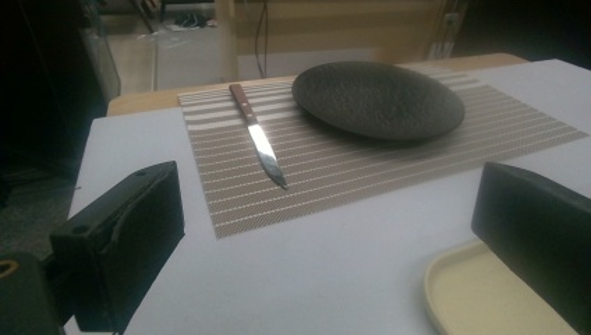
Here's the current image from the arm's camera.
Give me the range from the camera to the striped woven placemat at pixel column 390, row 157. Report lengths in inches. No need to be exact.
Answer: 12
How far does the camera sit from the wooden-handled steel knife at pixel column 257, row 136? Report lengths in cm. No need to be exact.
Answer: 32
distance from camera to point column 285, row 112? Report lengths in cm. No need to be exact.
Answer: 37
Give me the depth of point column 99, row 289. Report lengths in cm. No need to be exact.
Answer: 6
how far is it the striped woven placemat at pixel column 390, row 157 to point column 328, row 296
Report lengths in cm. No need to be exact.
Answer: 17
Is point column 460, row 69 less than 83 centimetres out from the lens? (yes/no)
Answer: Yes.
